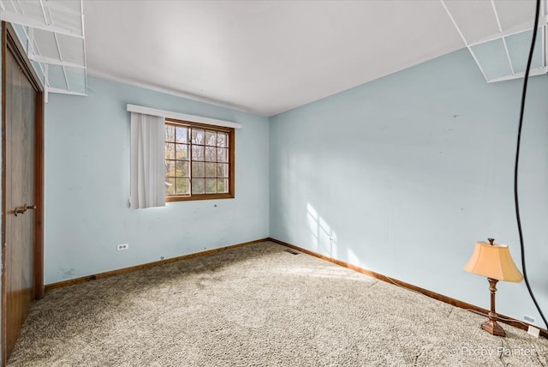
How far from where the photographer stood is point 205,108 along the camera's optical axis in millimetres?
3775

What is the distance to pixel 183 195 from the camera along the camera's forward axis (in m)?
3.62

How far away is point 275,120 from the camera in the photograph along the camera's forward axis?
4.46 m

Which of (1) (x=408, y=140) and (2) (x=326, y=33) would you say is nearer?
(2) (x=326, y=33)

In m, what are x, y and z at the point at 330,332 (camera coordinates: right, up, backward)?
(0.45, -1.19, -1.83)

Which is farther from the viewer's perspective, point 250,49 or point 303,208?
point 303,208

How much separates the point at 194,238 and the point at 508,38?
4025 mm

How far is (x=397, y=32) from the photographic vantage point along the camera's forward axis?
1986 millimetres

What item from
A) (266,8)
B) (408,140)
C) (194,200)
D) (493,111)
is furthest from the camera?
(194,200)

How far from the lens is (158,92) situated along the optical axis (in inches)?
130

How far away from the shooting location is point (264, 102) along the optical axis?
148 inches

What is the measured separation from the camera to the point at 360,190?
120 inches

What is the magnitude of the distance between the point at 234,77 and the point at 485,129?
105 inches

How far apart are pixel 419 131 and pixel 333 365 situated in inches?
92.2

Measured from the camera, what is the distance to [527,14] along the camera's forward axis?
4.47ft

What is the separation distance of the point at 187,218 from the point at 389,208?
9.38 feet

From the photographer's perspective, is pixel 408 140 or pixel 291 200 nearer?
pixel 408 140

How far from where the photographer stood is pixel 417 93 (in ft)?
8.25

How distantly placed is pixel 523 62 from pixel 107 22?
129 inches

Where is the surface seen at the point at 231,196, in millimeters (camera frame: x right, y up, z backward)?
(-760, -238, -4121)

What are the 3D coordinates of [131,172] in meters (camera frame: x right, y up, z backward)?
(-1.89, 0.14, -3.04)

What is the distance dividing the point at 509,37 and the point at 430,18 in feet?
1.79

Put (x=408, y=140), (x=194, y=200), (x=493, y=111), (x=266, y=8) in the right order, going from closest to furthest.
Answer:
(x=266, y=8), (x=493, y=111), (x=408, y=140), (x=194, y=200)
